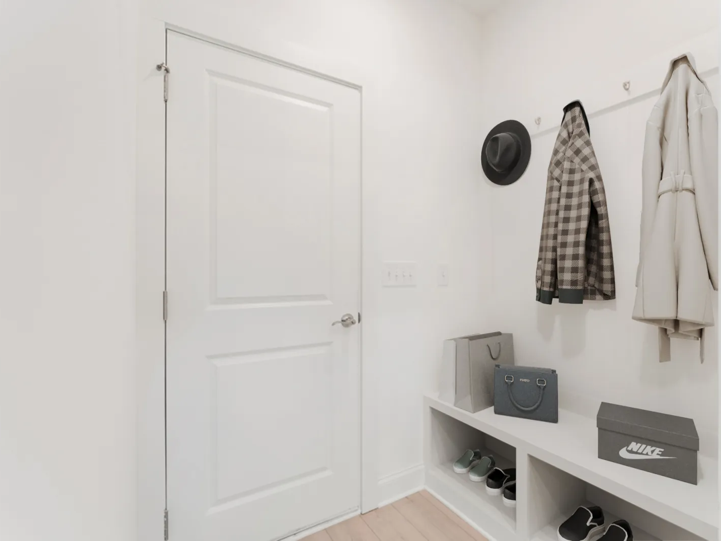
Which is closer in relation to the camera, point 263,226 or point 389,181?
point 263,226

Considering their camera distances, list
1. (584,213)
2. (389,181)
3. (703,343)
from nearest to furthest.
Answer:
(703,343) < (584,213) < (389,181)

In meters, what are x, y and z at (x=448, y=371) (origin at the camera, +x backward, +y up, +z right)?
(-1.67, -0.46, 0.41)

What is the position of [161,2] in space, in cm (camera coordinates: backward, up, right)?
(-120, 87, -65)

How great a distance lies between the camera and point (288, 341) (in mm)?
1444

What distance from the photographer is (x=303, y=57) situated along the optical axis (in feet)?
4.79

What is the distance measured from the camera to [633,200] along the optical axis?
1.41 m

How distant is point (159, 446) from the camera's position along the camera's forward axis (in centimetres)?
119

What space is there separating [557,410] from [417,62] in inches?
67.5

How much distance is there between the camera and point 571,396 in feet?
5.28

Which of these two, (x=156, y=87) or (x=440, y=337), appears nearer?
(x=156, y=87)

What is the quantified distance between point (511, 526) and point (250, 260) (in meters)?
1.38

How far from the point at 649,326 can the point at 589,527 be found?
2.49 ft

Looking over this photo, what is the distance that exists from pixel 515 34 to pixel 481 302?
1413 millimetres

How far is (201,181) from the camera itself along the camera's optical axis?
1.28m

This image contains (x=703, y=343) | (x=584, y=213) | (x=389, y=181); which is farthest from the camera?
(x=389, y=181)

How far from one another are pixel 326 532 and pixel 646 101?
2080 millimetres

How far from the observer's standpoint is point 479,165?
203 cm

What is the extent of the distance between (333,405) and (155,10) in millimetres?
1553

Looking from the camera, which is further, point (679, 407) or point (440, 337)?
point (440, 337)

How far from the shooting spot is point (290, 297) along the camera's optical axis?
146 cm

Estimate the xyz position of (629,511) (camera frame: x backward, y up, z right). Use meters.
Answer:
(-1.40, -0.94, 1.04)

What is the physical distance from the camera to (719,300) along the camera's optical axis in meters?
0.49
